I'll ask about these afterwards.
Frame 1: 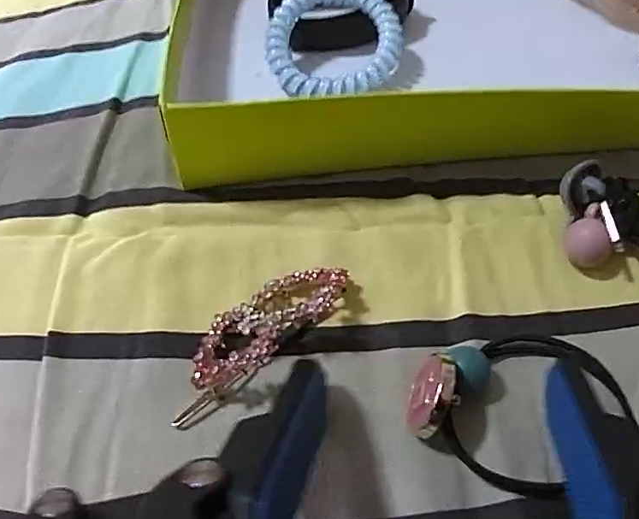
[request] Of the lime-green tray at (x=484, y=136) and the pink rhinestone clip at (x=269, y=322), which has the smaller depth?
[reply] the pink rhinestone clip
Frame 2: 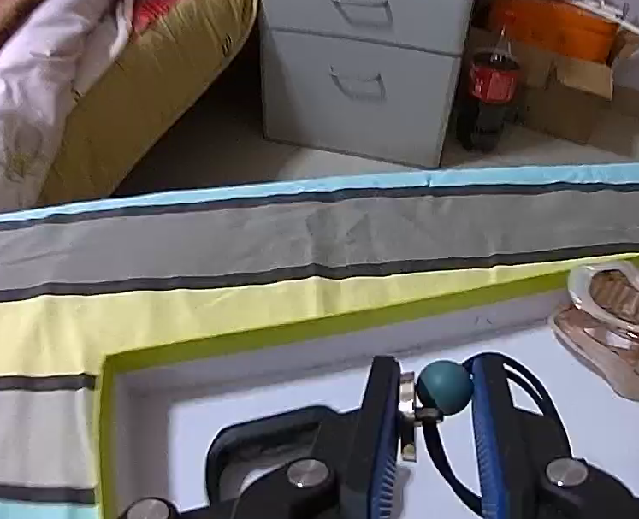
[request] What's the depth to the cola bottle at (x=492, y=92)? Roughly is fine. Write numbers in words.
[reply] ninety-eight centimetres
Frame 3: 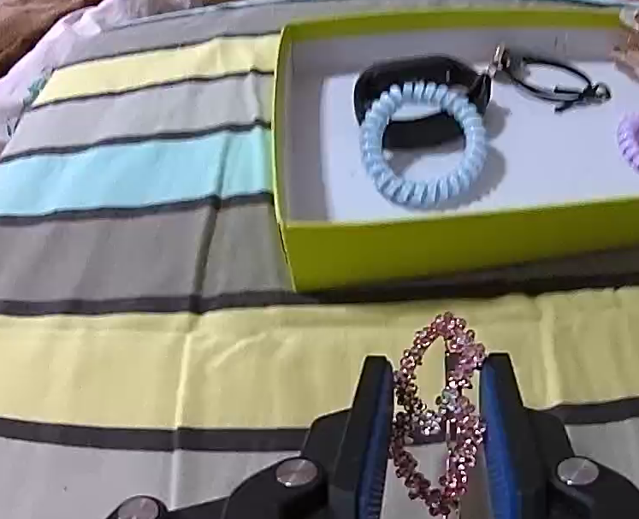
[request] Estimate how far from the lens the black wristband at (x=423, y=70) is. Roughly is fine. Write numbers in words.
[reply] twenty-four centimetres
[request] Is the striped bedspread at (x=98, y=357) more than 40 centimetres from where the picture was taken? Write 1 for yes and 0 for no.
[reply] 0
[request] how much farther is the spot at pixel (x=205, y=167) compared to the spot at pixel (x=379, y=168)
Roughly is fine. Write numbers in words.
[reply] three centimetres
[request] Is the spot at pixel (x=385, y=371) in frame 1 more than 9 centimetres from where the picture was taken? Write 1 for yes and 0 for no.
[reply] 1
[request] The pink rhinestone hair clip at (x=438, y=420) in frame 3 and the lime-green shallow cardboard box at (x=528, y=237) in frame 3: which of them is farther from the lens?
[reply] the lime-green shallow cardboard box
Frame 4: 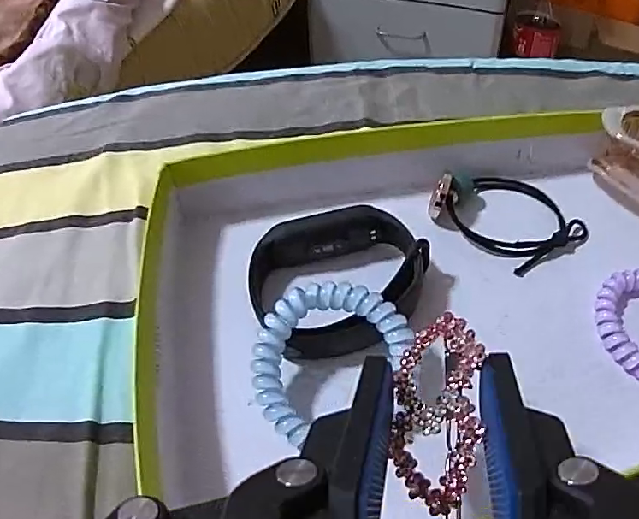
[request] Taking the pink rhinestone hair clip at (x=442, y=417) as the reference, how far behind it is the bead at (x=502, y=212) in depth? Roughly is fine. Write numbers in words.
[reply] ten centimetres
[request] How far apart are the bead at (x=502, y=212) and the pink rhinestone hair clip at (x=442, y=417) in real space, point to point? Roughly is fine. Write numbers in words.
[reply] thirteen centimetres
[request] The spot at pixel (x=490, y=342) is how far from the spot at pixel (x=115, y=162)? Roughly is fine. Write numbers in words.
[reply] twenty-one centimetres
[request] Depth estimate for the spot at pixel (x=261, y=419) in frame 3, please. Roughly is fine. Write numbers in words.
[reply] sixteen centimetres
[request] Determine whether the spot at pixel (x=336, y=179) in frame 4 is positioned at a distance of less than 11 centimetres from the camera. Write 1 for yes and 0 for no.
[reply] 0
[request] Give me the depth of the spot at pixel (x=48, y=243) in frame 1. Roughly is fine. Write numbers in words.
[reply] sixteen centimetres
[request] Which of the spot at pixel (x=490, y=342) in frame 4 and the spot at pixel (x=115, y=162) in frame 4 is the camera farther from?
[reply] the spot at pixel (x=115, y=162) in frame 4
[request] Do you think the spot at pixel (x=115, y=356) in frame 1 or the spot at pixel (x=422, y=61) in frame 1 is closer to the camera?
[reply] the spot at pixel (x=115, y=356) in frame 1
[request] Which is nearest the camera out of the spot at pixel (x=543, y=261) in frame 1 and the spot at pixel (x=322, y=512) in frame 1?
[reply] the spot at pixel (x=322, y=512) in frame 1
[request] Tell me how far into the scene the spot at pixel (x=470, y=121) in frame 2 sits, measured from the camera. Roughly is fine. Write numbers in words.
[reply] one hundred five centimetres
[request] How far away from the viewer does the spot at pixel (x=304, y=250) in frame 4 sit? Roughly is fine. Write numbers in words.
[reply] twenty centimetres
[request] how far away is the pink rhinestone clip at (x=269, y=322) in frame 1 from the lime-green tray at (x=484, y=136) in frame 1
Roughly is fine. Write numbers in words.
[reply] nine centimetres
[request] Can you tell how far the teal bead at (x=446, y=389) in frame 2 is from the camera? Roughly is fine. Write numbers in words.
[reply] eleven centimetres
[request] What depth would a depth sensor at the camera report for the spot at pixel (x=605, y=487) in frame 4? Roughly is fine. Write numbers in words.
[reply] seven centimetres
